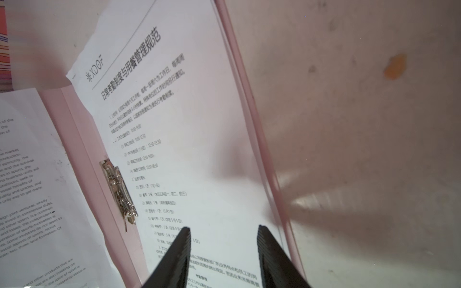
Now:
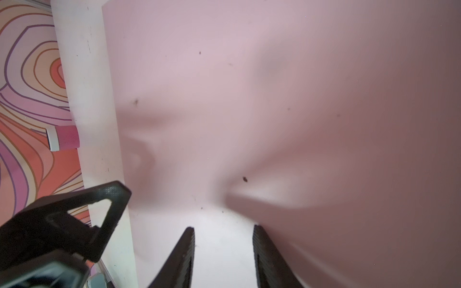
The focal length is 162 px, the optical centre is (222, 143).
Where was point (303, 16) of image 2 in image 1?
[127, 75]
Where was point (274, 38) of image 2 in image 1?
[124, 85]
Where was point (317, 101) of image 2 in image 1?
[146, 108]
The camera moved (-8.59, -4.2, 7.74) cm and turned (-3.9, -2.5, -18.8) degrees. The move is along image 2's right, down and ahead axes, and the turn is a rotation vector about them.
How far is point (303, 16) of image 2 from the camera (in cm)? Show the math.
Match in image 1: (127, 75)
Lens distortion: small, but non-square pixels can throw off triangulation
Depth ≈ 6.4 cm
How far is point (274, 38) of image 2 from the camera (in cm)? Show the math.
Match in image 1: (124, 85)
Lens distortion: small, but non-square pixels can throw off triangulation
Depth ≈ 7.2 cm
